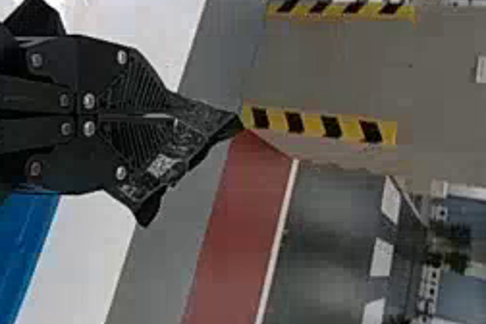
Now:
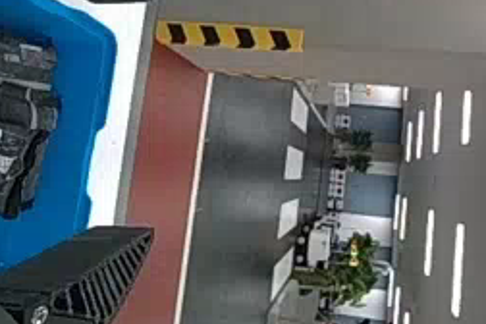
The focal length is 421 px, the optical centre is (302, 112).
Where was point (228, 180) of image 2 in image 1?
[306, 273]
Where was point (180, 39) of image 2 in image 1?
[263, 124]
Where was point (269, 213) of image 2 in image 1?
[350, 313]
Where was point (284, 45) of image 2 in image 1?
[375, 138]
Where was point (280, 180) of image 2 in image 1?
[365, 277]
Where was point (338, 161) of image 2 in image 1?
[432, 256]
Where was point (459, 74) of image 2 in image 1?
out of view
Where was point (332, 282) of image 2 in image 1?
out of view
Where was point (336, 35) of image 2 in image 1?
[436, 130]
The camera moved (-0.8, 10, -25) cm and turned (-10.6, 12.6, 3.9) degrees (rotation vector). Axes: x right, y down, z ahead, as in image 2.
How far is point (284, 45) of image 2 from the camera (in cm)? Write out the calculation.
Match in image 1: (375, 138)
Lens distortion: small
Without the rotation = (375, 138) rotated by (10.6, -12.6, -3.9) degrees = (281, 58)
Disparity in y = 58 - 45 = 13 px
Pixels from centre = 58 - 112 = -54 px
Depth = (focal length · move down - pixels from centre · move ahead) / disparity = (421 · 10 - (-54) · (-25)) / 13 = (4210 - 1350) / 13 = 2860 / 13 = 220.0 cm
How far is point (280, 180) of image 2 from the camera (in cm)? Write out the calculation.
Match in image 1: (365, 277)
Lens distortion: small
Without the rotation = (365, 277) rotated by (10.6, -12.6, -3.9) degrees = (279, 190)
Disparity in y = 190 - 180 = 10 px
Pixels from centre = 190 - 112 = 78 px
Depth = (focal length · move down - pixels from centre · move ahead) / disparity = (421 · 10 - 78 · (-25)) / 10 = (4210 - (-1950)) / 10 = 6160 / 10 = 616.0 cm
